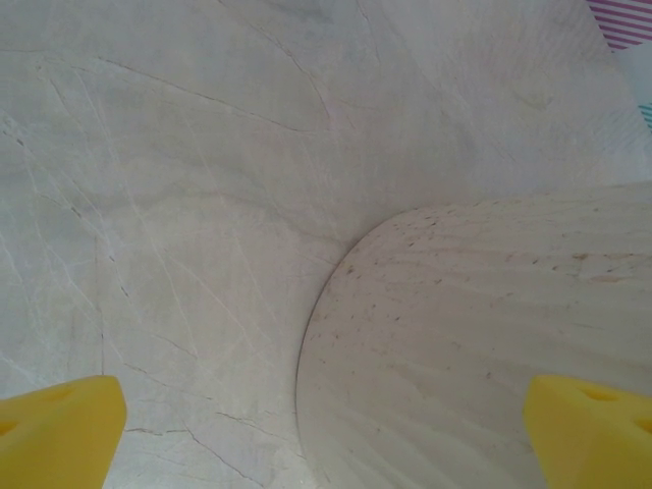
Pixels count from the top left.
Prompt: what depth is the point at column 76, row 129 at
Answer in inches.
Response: 6.5 in.

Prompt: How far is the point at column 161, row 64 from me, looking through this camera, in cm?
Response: 18.0 cm.

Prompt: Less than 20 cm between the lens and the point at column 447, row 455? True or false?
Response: True.

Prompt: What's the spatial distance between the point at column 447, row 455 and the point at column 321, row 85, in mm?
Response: 192 mm.

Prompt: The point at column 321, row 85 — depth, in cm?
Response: 22.7 cm.

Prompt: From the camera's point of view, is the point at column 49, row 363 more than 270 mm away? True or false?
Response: False.

